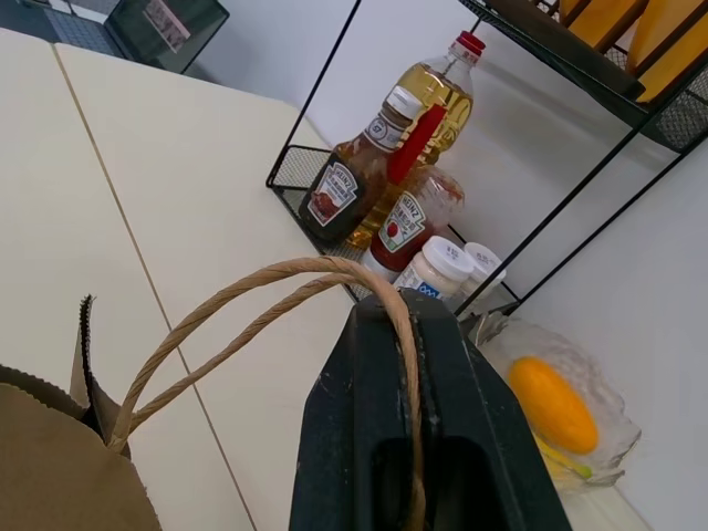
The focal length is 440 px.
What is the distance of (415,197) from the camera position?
1.551ft

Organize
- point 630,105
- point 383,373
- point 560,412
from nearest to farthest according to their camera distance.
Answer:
point 383,373, point 630,105, point 560,412

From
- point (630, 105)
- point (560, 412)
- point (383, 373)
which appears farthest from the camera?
point (560, 412)

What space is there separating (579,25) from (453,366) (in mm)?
429

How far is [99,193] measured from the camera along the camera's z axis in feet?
1.308

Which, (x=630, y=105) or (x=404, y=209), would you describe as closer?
(x=630, y=105)

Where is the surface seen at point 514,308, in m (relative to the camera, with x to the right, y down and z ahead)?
(0.207, 0.051, 0.539)

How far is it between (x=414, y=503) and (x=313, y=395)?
0.067 ft

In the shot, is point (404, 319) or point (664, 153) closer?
point (404, 319)

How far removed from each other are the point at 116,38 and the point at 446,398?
118.2 centimetres

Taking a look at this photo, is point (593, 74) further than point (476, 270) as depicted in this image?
No

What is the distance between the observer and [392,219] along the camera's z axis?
1.631ft

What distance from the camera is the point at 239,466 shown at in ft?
0.928

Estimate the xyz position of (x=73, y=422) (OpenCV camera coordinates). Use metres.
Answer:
(-0.075, 0.043, 0.119)

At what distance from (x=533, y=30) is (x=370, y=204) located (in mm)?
224

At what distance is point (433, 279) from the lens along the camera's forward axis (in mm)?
439

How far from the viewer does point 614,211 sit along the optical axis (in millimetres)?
471

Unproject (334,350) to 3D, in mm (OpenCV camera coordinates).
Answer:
(-2, 14, 72)

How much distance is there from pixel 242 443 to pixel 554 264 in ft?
1.324

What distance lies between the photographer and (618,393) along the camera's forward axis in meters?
0.472

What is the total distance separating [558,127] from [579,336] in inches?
9.62

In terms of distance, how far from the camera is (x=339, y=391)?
0.213 ft

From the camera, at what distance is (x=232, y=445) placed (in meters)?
0.291
